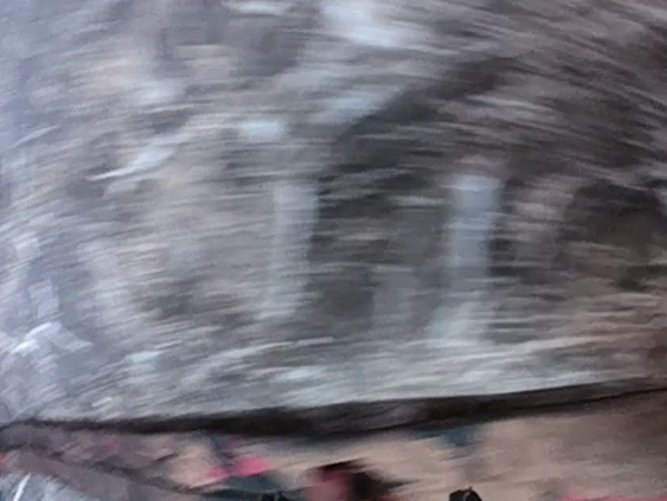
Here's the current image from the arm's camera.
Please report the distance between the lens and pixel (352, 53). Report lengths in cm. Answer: 12.8 cm
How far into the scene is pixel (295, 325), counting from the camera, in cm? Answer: 15.5 cm
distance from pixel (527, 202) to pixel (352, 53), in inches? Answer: 2.2 in
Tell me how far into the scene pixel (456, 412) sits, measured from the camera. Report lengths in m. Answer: 0.128 m
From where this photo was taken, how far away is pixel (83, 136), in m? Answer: 0.213 m
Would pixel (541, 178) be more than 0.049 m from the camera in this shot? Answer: Yes
